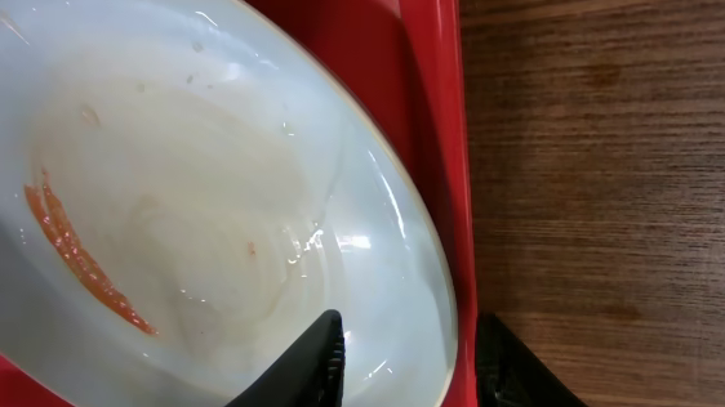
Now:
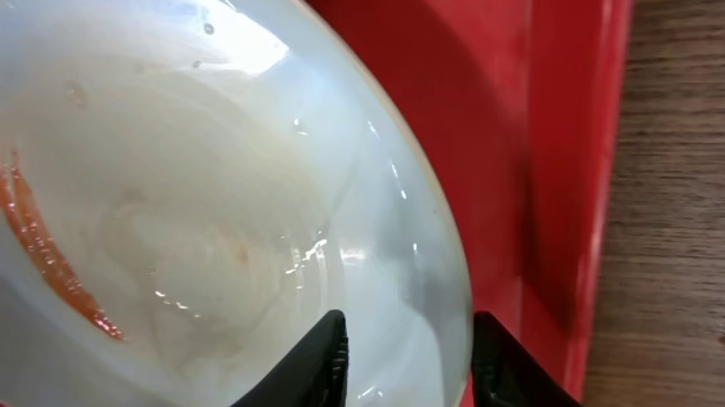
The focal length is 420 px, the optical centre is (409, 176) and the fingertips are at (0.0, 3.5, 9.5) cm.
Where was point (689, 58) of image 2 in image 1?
[548, 71]
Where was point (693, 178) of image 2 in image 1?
[568, 175]
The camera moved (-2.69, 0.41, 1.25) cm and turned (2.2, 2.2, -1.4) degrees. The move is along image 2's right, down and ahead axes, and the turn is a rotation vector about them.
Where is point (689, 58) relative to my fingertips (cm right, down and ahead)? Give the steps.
Match in image 1: (548, 71)
Lens distortion: small
With the camera's turn undone = (548, 71) rotated by (-2.2, -2.2, 1.4) degrees = (531, 92)
Shift in x = 531 - 689 = -158 px
Pixels from centre = 531 - 409 = 122 px
Depth = (focal length · move right - pixels from centre · move ahead) / shift = (420 · (-2.69) - 122 · 1.25) / (-158) = (-1129.8 - 152.5) / (-158) = -1282.3 / (-158) = 8.1 cm
Right of the camera = (x - centre x) · depth / focal length = (689 - 409) · 8.1 / 420 = 5.4 cm
Down from the camera = (y - centre y) · depth / focal length = (58 - 176) · 8.1 / 420 = -2.3 cm
From the fingertips = (right, down, depth) - fingertips = (5.4, -2.3, 8.1) - (0.0, 3.5, 9.5) = (5.4, -5.8, -1.4) cm
Between the fingers? no
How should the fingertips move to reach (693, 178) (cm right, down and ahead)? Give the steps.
Match in image 1: (568, 175)
Lens distortion: small
With the camera's turn undone = (568, 175) rotated by (-2.2, -2.2, 1.4) degrees = (550, 195)
Shift in x = 550 - 693 = -143 px
Pixels from centre = 550 - 409 = 141 px
Depth = (focal length · move right - pixels from centre · move ahead) / shift = (420 · (-2.69) - 141 · 1.25) / (-143) = (-1129.8 - 176.25) / (-143) = -1306.05 / (-143) = 9.1 cm
Right of the camera = (x - centre x) · depth / focal length = (693 - 409) · 9.1 / 420 = 6.2 cm
Down from the camera = (y - centre y) · depth / focal length = (178 - 176) · 9.1 / 420 = 0.0 cm
From the fingertips = (right, down, depth) - fingertips = (6.2, 0.0, 9.1) - (0.0, 3.5, 9.5) = (6.2, -3.5, -0.4) cm
Between the fingers? no
